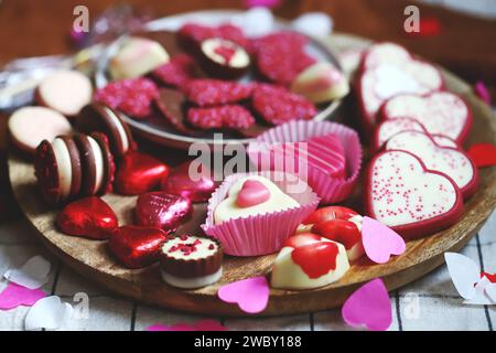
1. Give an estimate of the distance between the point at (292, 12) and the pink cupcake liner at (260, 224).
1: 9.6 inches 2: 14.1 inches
1: 9.6 inches
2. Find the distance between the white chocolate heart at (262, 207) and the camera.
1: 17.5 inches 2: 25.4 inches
1: 17.5 inches
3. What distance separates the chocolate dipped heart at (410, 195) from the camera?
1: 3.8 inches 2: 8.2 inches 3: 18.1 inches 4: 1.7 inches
3: 18.1 inches
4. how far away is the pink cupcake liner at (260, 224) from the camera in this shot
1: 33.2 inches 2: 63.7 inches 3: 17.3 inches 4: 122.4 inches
3: 17.3 inches
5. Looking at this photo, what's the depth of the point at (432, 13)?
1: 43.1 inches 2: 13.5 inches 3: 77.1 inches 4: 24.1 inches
4: 24.1 inches
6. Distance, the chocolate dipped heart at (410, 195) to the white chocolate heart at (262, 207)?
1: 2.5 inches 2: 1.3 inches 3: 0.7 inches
1: 2.5 inches
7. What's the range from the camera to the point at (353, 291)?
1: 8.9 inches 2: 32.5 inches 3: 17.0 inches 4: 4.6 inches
3: 17.0 inches
